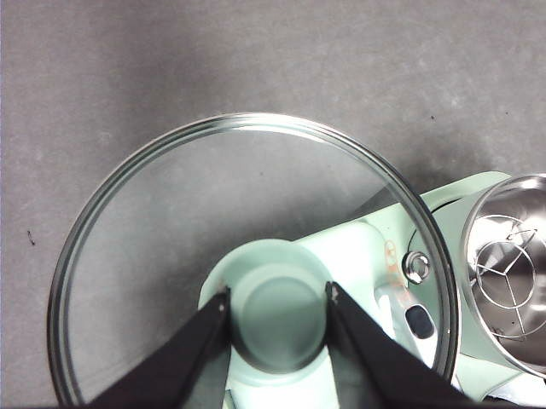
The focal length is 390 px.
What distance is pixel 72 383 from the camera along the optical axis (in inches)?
5.29

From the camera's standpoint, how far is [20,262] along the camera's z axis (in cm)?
32.7

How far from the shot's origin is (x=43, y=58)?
35.5 centimetres

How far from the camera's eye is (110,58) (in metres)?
0.36

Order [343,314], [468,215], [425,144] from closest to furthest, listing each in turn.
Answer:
[343,314]
[468,215]
[425,144]

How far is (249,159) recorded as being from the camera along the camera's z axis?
372mm

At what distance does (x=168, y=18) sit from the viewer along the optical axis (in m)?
0.38

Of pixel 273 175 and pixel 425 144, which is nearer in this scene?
pixel 273 175

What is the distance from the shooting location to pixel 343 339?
0.10 metres

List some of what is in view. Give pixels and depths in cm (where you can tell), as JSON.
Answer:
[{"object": "steamer", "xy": [511, 273], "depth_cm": 31.4}, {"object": "glass lid", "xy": [247, 256]}]

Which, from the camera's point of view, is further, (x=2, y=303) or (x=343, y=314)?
(x=2, y=303)

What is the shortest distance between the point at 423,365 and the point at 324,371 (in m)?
0.13

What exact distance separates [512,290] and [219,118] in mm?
281

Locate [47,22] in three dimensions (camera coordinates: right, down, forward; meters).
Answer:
(-0.216, -0.170, 0.360)

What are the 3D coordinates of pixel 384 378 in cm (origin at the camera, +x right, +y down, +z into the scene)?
(2.0, 3.3, 7.3)

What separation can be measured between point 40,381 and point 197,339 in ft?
0.98

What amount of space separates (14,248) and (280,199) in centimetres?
23.3

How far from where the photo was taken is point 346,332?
9.2cm
